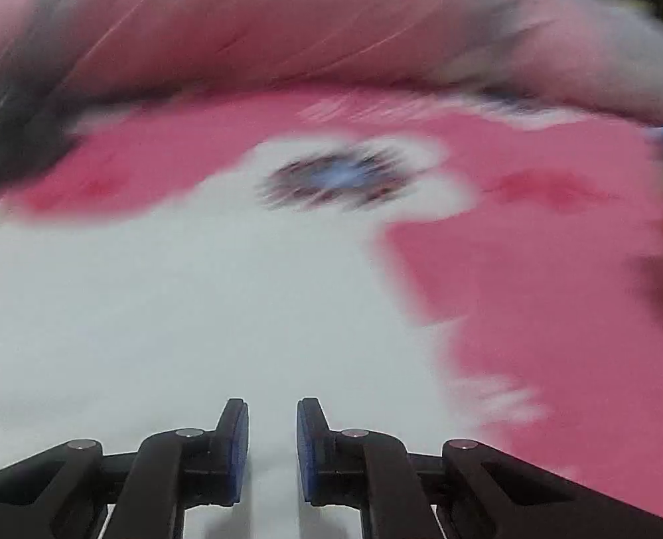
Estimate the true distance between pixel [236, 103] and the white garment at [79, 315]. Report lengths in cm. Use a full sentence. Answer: The actual distance between pixel [236, 103] and the white garment at [79, 315] is close to 43.9 centimetres.
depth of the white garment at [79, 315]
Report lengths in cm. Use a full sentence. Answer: In this image, the depth of the white garment at [79, 315] is roughly 24.6 centimetres.
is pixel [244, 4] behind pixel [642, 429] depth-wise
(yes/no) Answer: yes
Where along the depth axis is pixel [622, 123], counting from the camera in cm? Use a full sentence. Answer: The distance between the lens and pixel [622, 123] is 69.8 centimetres.
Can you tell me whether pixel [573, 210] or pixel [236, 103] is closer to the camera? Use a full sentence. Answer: Of pixel [236, 103] and pixel [573, 210], the one nearer the lens is pixel [573, 210].
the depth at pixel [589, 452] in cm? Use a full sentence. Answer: The distance between the camera and pixel [589, 452] comes out to 19.2 centimetres.
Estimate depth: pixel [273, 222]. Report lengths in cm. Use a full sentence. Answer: The distance from the camera to pixel [273, 222] is 33.1 centimetres.
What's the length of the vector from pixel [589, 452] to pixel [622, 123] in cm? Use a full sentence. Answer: Going straight from pixel [589, 452] to pixel [622, 123] covers 70.6 centimetres.
